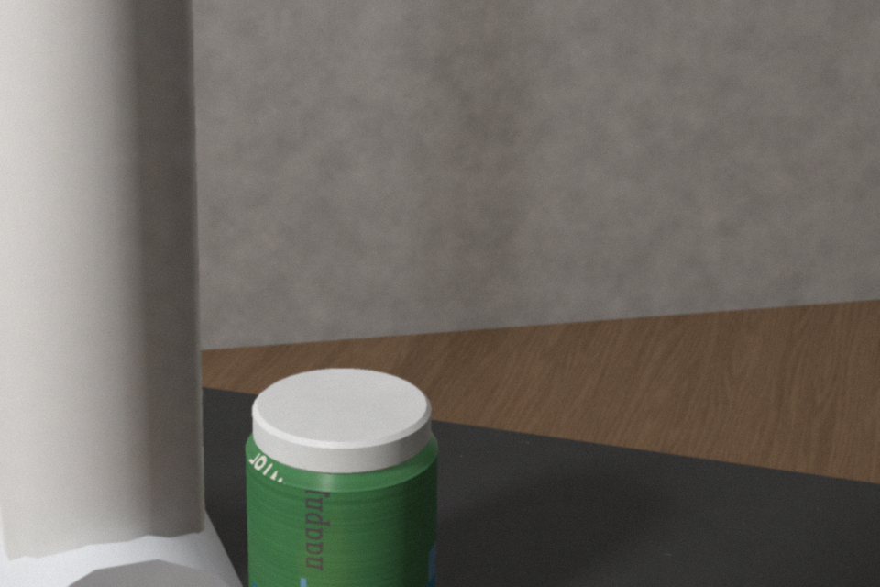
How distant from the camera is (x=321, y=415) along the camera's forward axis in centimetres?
77.1

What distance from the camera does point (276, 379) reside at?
3228mm

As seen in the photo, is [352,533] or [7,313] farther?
[352,533]

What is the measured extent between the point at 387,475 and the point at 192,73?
0.981 feet

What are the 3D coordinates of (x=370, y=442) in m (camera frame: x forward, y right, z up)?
(0.751, -0.028, -0.060)

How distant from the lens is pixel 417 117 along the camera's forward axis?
3.265 meters

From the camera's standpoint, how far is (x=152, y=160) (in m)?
0.479

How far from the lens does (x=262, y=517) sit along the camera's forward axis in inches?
30.45

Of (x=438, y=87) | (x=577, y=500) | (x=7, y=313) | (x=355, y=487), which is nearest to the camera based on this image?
(x=7, y=313)

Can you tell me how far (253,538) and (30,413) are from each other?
297mm

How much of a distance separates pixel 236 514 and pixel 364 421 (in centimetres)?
18.0

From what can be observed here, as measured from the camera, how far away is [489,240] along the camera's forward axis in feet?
11.106

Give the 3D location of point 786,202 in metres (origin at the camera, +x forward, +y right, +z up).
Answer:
(3.494, 0.652, 0.172)

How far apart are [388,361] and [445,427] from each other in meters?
2.292

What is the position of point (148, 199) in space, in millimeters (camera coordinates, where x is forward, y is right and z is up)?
(482, -76, 24)

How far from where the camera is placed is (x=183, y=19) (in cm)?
47.7

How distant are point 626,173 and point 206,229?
30.38 inches

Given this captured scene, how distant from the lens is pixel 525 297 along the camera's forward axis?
3.445 meters

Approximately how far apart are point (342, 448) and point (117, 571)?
0.823 ft

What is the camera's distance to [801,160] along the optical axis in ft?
11.381

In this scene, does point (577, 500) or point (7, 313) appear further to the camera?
point (577, 500)

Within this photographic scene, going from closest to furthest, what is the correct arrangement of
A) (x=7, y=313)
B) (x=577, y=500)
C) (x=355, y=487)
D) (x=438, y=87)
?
1. (x=7, y=313)
2. (x=355, y=487)
3. (x=577, y=500)
4. (x=438, y=87)

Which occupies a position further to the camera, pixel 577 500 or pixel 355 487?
pixel 577 500
